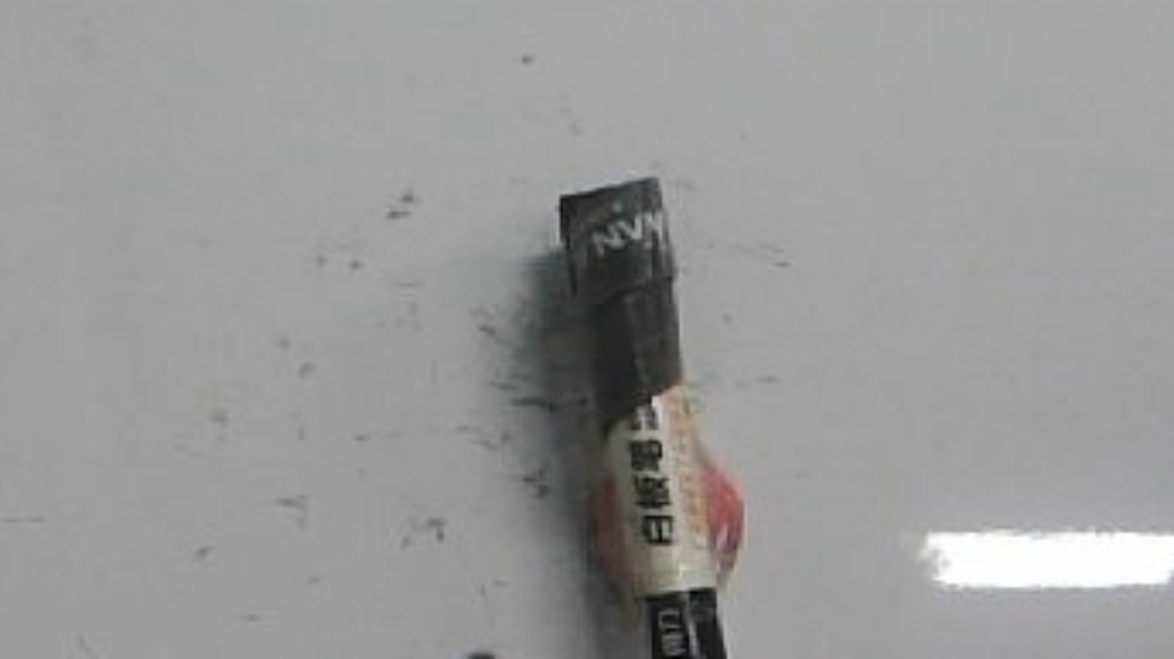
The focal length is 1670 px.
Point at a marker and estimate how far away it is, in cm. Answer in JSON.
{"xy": [670, 513], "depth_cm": 31.9}
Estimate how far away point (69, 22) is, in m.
0.36
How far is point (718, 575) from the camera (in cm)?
33.6
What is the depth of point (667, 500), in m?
0.32
